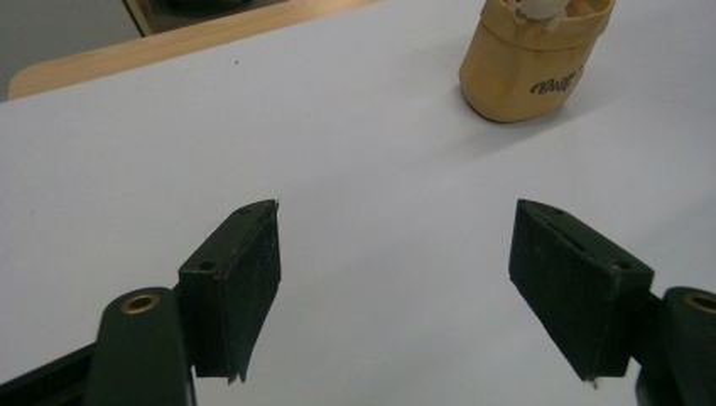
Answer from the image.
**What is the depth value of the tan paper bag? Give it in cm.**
24.0cm.

